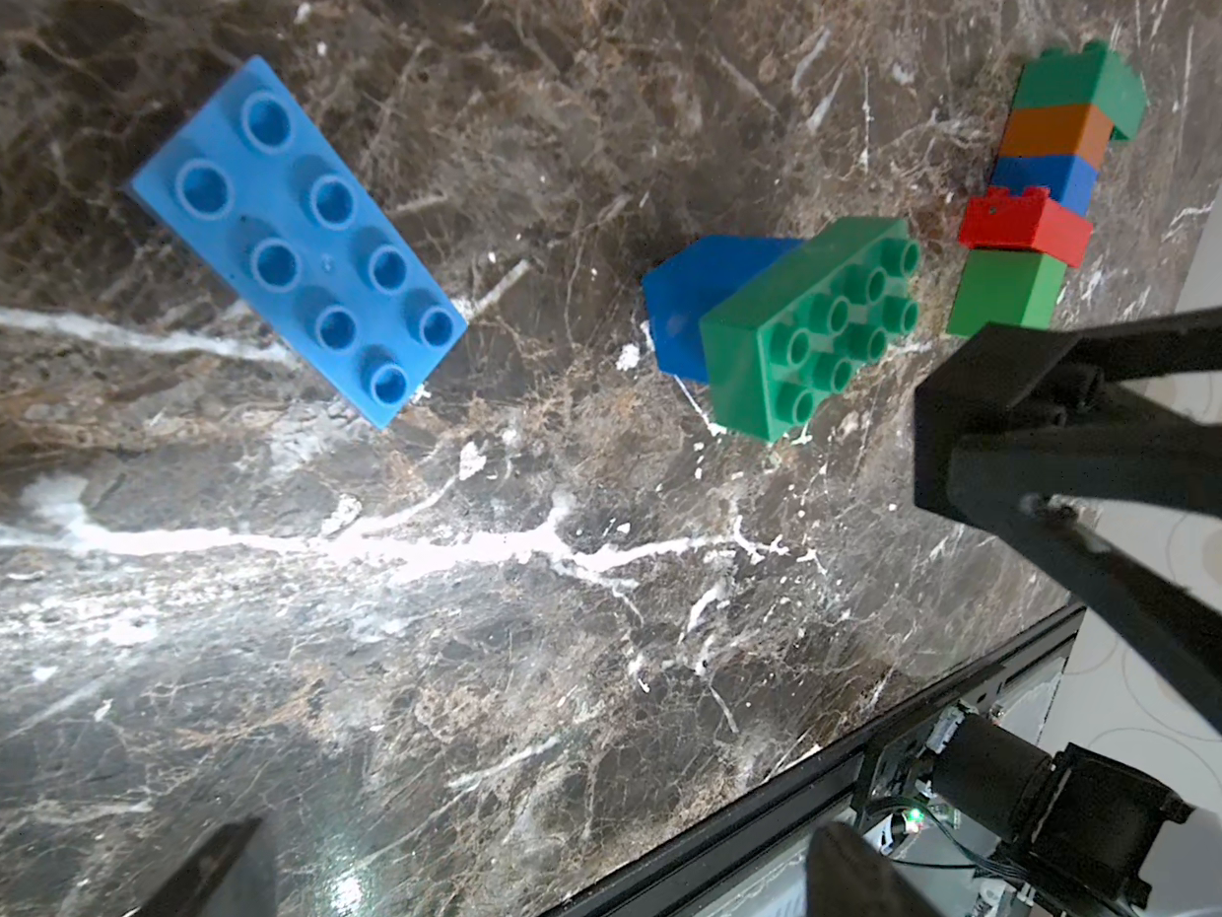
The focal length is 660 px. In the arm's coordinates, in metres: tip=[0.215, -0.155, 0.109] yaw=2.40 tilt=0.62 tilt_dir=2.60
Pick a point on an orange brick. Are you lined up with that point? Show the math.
Orange brick: pixel (1063, 127)
Spot straight below the gripper: (310, 574)
Gap right in the picture ≈ 0.337 m
Gap up in the picture ≈ 0.116 m
Picture right, in the arm's axes = (cos(yaw), sin(yaw)) = (cos(2.40), sin(2.40)) = (-0.737, 0.675)
Picture up, in the arm's axes = (-sin(yaw), cos(yaw)) = (-0.675, -0.737)
Move = gap right * picture right + gap up * picture up = 0.337 * (-0.737, 0.675) + 0.116 * (-0.675, -0.737) = (-0.327, 0.142) m
Target = tip + move = (0.215, -0.155) + (-0.327, 0.142) = (-0.112, -0.013) m
Distance to move = sqrt((-0.327)^2 + 0.142^2) = 0.357 m
Lined up (within 0.02 m)? 0.357 >= 0.02, so no
